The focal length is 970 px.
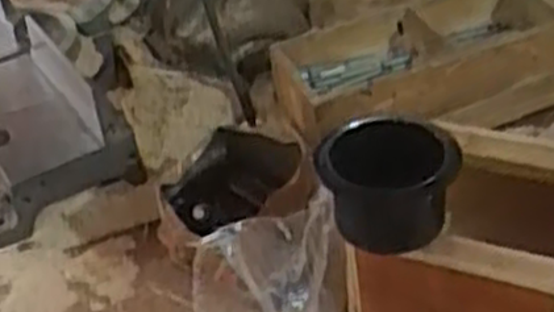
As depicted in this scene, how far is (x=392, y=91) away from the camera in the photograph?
2.980 feet

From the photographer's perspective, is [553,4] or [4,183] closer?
[4,183]

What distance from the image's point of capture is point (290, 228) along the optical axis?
0.744m

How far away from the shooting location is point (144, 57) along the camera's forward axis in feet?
3.358

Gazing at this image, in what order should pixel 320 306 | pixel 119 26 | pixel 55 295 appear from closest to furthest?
pixel 320 306, pixel 55 295, pixel 119 26

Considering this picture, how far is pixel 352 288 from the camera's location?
74.4cm

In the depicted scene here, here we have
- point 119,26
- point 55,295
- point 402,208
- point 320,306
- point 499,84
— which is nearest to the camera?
point 402,208

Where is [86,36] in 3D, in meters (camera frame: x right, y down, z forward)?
(-0.205, -0.129, 1.028)

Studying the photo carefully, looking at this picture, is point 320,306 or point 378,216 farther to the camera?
point 320,306

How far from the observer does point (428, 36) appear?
0.968 meters

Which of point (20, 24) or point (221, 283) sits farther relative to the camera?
point (20, 24)

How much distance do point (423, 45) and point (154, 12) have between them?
0.917ft

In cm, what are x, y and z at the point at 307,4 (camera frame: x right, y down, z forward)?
(3.1, -15.5, 99.1)

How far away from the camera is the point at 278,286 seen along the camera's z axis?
2.335 feet

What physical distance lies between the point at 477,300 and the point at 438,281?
0.097 feet

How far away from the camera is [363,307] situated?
0.753 meters

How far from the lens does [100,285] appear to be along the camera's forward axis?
2.711ft

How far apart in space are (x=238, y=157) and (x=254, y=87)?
18.6 cm

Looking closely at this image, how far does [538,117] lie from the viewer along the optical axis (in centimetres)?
91.7

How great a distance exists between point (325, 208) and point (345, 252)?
0.036m

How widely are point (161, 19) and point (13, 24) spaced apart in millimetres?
159

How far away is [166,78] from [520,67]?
352 millimetres

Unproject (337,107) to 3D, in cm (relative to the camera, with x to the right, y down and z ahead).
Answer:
(5.4, -4.4, 87.1)
